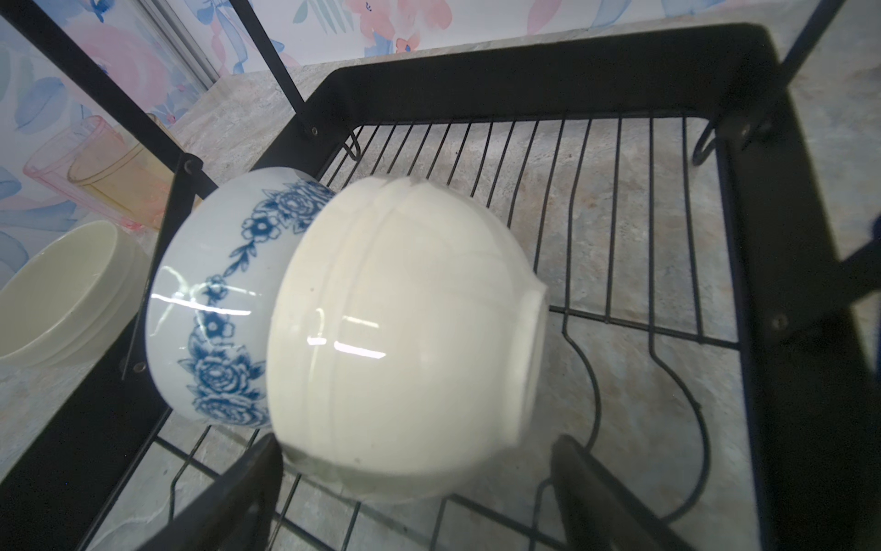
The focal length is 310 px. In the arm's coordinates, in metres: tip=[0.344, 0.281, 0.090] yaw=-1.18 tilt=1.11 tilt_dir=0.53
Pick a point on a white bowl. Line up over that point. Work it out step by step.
White bowl: at (404, 334)
Where the gripper would land: (454, 474)
Offset right in the image ≈ 0.009 m (as if seen from straight overhead; perspective puts the point's pixel left of the landing spot)
Offset up in the image ≈ 0.019 m
Image right, in the arm's axes = (cos(yaw), sin(yaw)) = (cos(-1.18), sin(-1.18)) = (0.381, -0.925)
Image up, in the arm's axes = (-sin(yaw), cos(yaw)) = (0.925, 0.381)
Move = offset right × image right + offset up × image up = 0.009 × (0.381, -0.925) + 0.019 × (0.925, 0.381) = (0.021, -0.001) m
Target = tip + move = (0.344, 0.281) + (0.021, -0.001) = (0.365, 0.280) m
Length of the move = √(0.021² + (-0.001)²) = 0.021 m
Lined up already (within 0.02 m)? 0.021 ≥ 0.02, so no
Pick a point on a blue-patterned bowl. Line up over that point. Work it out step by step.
Blue-patterned bowl: at (209, 306)
Where the gripper would land: (454, 474)
Offset right in the image ≈ -0.056 m
Offset up in the image ≈ 0.036 m
Image right, in the arm's axes = (cos(yaw), sin(yaw)) = (cos(-1.18), sin(-1.18)) = (0.381, -0.925)
Image up, in the arm's axes = (-sin(yaw), cos(yaw)) = (0.925, 0.381)
Move = offset right × image right + offset up × image up = -0.056 × (0.381, -0.925) + 0.036 × (0.925, 0.381) = (0.012, 0.066) m
Target = tip + move = (0.344, 0.281) + (0.012, 0.066) = (0.356, 0.347) m
Length of the move = √(0.012² + 0.066²) = 0.067 m
Lined up already (within 0.02 m)? 0.067 ≥ 0.02, so no
